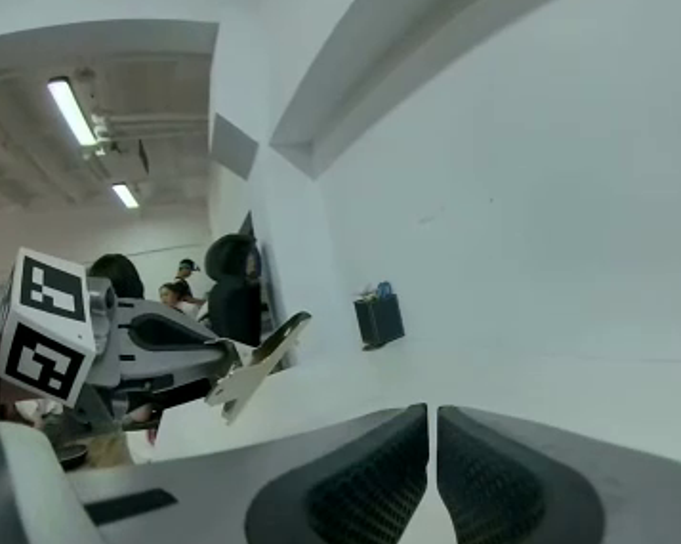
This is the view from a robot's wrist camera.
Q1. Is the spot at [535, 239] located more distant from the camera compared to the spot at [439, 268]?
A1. no

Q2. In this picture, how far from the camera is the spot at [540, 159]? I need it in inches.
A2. 14.0

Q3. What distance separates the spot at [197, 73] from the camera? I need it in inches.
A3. 102.8

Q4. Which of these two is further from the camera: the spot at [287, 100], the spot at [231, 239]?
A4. spot at [231, 239]

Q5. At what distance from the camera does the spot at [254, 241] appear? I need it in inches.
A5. 46.9

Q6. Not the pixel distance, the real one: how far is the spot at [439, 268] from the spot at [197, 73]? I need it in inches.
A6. 130.2

